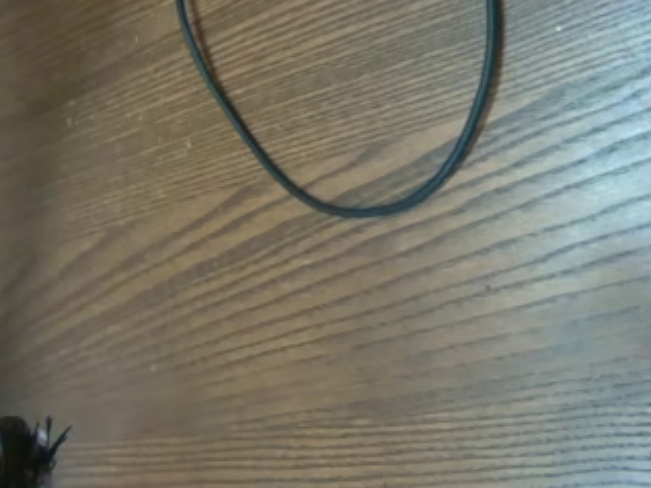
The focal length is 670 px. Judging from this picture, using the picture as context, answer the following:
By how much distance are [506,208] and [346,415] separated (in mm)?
124

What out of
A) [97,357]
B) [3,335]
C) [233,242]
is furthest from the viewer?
[3,335]

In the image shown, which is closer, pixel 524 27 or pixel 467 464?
pixel 524 27

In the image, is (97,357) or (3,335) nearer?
(97,357)

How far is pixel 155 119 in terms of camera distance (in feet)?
1.198

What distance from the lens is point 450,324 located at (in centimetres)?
27.8

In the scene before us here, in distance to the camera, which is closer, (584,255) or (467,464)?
(584,255)

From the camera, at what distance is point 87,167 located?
1.310 ft

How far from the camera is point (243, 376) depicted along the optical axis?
1.138 ft

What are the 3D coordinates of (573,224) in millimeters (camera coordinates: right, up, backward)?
(94, 7, -244)

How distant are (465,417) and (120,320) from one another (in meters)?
0.213

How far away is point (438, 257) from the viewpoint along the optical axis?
0.911 ft

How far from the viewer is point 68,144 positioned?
407 millimetres

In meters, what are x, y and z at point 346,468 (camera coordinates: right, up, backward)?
(0.011, -0.105, -0.316)

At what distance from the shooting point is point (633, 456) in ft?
0.790

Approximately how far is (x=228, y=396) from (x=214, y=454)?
0.114ft

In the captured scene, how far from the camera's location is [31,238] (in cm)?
43.6

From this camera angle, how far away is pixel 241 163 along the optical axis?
1.094ft

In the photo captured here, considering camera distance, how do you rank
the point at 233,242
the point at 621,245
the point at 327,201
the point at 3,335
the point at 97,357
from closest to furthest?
the point at 621,245, the point at 327,201, the point at 233,242, the point at 97,357, the point at 3,335

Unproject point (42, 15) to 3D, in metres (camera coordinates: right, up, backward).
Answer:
(-0.171, 0.139, -0.412)

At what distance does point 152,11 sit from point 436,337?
0.750 feet

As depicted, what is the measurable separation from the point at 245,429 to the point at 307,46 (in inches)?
7.63

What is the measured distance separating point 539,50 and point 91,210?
273mm
